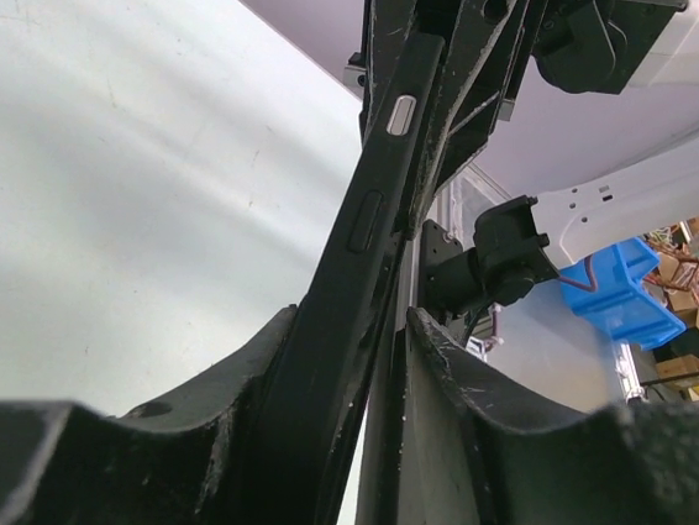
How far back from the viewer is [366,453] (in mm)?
409

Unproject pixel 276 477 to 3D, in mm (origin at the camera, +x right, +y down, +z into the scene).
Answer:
(-11, 33, 75)

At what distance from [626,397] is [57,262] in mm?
869

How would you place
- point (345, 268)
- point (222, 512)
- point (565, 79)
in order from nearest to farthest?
point (222, 512) → point (345, 268) → point (565, 79)

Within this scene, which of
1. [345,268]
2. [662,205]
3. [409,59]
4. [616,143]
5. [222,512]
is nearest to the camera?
[222,512]

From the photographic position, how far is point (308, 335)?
3.46 inches

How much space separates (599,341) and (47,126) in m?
0.871

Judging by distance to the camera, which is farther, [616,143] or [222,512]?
[616,143]

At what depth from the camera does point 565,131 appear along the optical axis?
2.425 ft

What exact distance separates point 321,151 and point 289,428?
1.653 ft

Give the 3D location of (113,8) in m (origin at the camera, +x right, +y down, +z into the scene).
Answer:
(-0.217, -0.233, 0.438)

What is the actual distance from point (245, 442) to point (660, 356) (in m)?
4.495

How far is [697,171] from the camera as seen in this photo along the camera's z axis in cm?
39.3

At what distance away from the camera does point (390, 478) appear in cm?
41.2

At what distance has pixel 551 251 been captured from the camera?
0.452 m

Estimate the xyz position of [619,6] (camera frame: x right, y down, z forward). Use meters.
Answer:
(0.148, -0.140, 0.258)

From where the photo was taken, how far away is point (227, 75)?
504 mm

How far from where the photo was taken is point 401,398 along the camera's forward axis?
46.0 centimetres

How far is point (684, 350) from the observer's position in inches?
141.71

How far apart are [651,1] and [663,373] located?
4116 mm

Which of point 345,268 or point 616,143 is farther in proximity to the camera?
point 616,143

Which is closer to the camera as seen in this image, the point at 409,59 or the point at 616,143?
the point at 409,59

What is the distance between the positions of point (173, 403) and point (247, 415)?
0.012 m
